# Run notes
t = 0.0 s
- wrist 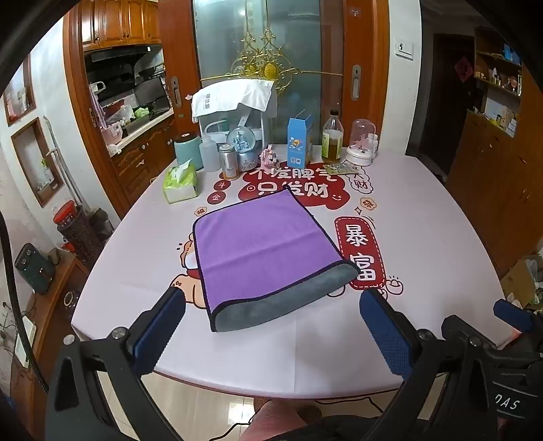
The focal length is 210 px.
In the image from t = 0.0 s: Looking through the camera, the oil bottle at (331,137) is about 651 mm away.
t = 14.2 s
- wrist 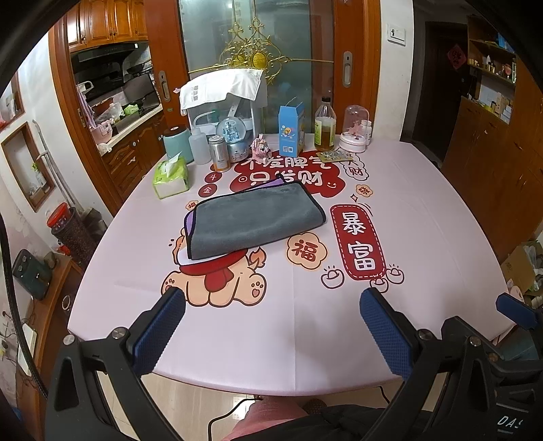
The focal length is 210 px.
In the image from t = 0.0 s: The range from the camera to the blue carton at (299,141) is 629 mm.
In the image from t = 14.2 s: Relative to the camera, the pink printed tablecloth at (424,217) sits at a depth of 457 mm.
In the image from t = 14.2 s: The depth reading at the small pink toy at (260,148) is 622 mm.
